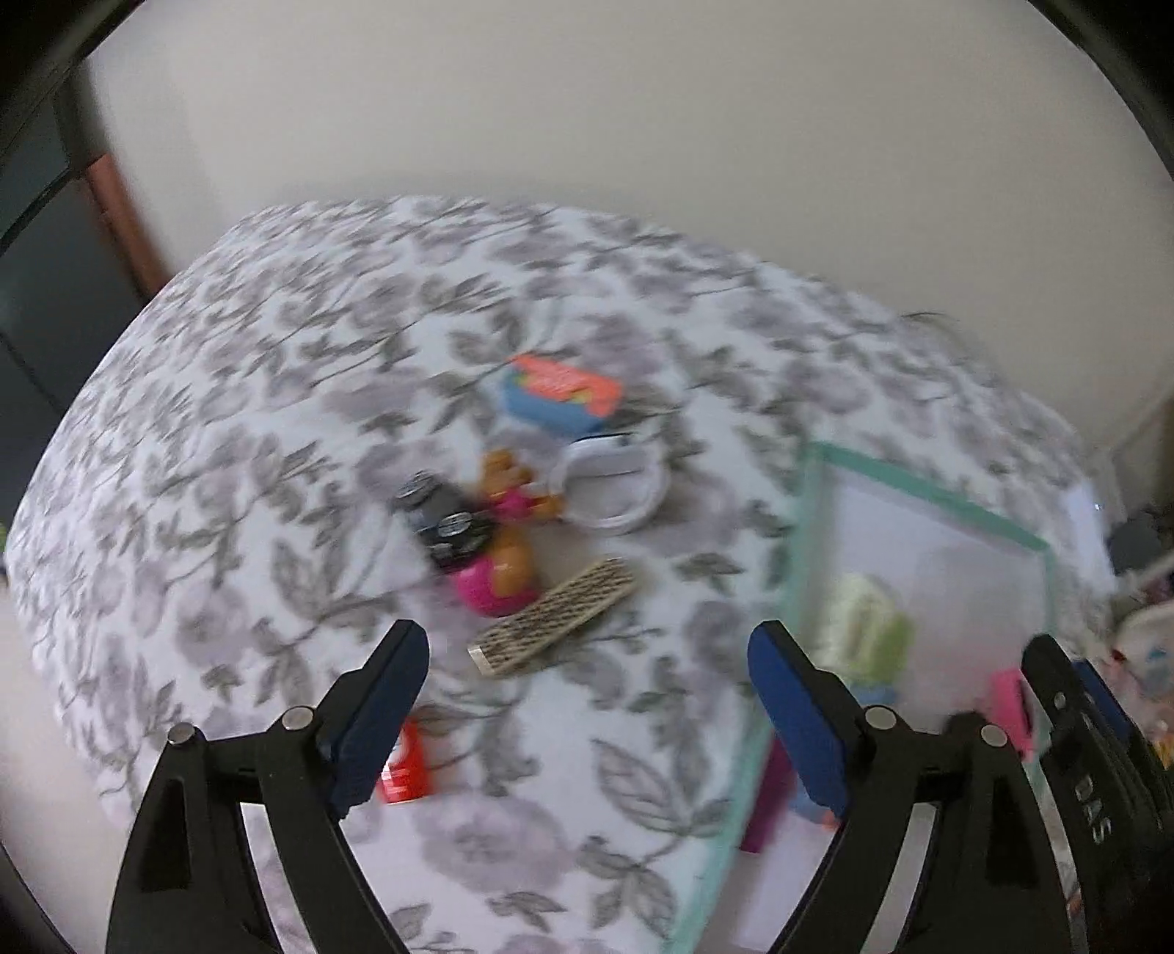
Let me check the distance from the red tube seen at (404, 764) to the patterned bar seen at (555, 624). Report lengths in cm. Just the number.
9.6
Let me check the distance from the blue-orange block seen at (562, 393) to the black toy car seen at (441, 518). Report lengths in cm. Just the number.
10.6
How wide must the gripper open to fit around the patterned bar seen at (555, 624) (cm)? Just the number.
2.1
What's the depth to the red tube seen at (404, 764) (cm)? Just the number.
16.3
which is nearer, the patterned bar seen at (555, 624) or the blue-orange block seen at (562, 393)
patterned bar
